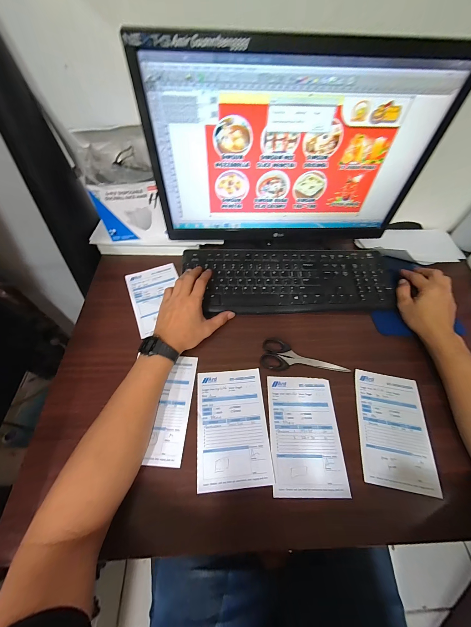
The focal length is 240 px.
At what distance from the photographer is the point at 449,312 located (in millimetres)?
425

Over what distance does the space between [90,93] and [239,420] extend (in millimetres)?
555

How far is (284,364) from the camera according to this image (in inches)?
16.17

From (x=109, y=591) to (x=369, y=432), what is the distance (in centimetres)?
102.4

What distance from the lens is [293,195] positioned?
41.1 centimetres

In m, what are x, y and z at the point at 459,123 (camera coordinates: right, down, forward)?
(0.489, -0.416, 0.513)

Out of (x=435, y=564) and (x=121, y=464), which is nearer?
(x=121, y=464)

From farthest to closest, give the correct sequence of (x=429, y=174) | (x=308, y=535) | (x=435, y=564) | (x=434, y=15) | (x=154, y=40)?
(x=435, y=564), (x=429, y=174), (x=434, y=15), (x=308, y=535), (x=154, y=40)

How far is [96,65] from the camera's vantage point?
348 millimetres

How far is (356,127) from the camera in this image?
335mm

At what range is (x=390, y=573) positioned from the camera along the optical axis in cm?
42.7

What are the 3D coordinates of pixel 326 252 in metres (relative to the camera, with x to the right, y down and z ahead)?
(0.204, -0.137, 0.524)

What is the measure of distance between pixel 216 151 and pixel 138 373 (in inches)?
13.70

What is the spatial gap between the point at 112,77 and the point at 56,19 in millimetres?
79

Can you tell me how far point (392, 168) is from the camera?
1.344ft

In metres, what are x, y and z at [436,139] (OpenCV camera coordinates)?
(0.298, -0.258, 0.349)

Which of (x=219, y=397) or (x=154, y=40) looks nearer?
(x=154, y=40)

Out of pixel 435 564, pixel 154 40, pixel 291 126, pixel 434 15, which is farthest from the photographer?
pixel 435 564

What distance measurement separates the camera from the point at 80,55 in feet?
1.118

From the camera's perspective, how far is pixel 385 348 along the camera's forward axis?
0.443 m

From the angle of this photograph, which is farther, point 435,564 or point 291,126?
point 435,564

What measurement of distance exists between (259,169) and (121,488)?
48.1 cm

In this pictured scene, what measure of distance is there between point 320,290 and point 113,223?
17.17 inches
